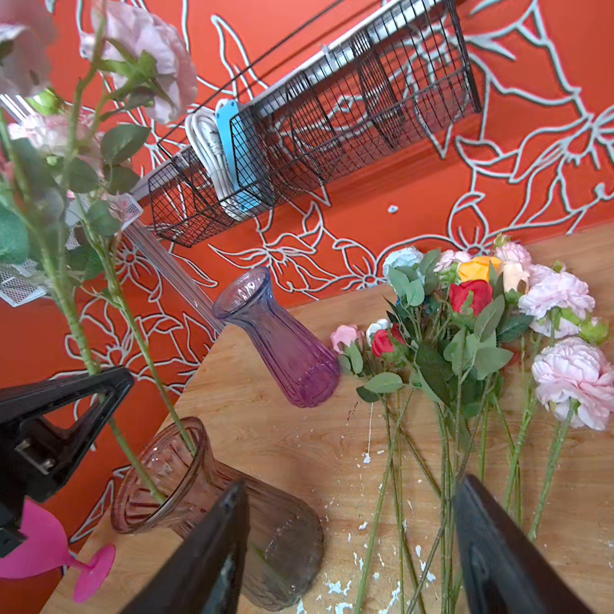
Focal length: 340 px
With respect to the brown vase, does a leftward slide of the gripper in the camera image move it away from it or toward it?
Toward it
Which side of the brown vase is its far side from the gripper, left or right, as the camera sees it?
Left
